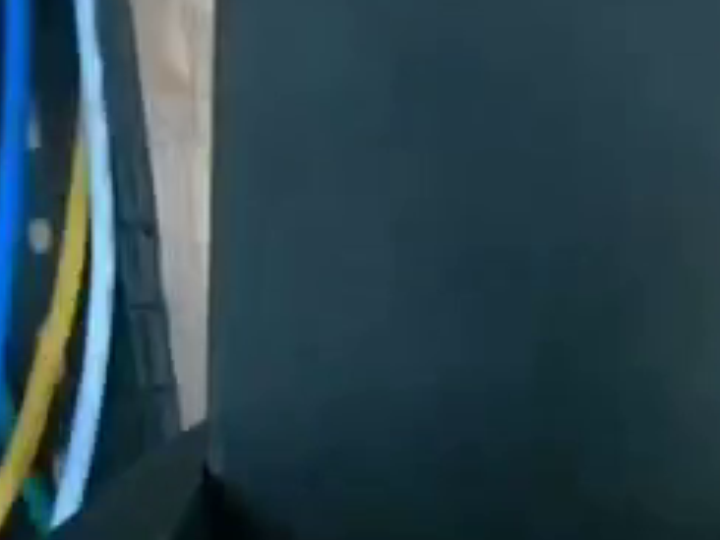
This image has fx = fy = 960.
**What's the depth to the flat black strip seen at x=473, y=213, in cm?**
about 8.1 centimetres

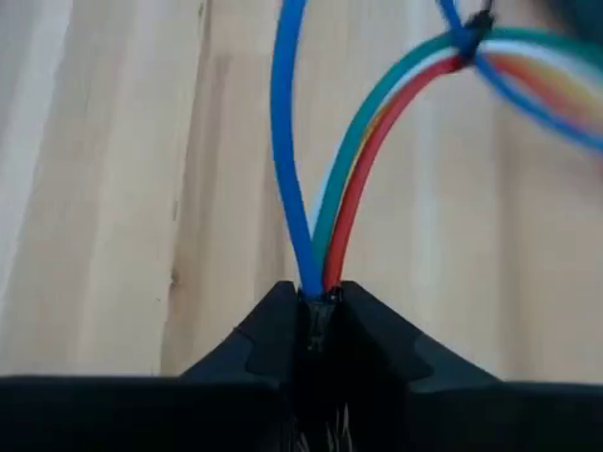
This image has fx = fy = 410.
**What's the depth to the spot at pixel x=207, y=275, in cm?**
about 19.5 centimetres

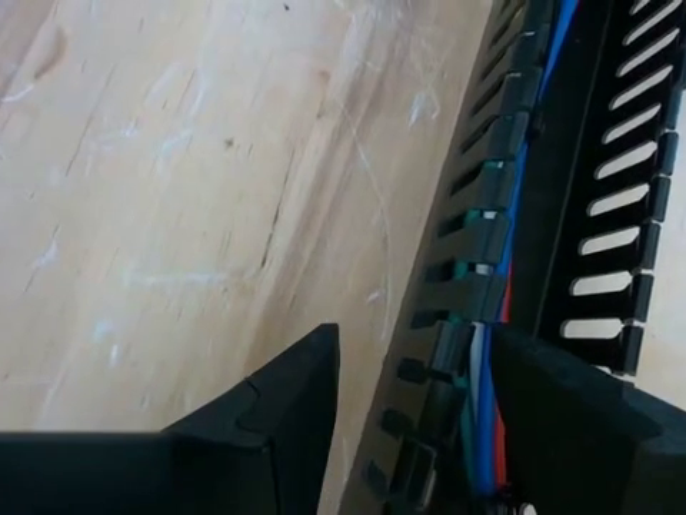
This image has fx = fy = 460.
**What's the depth to the spot at pixel x=382, y=229, in cm?**
about 15.3 centimetres

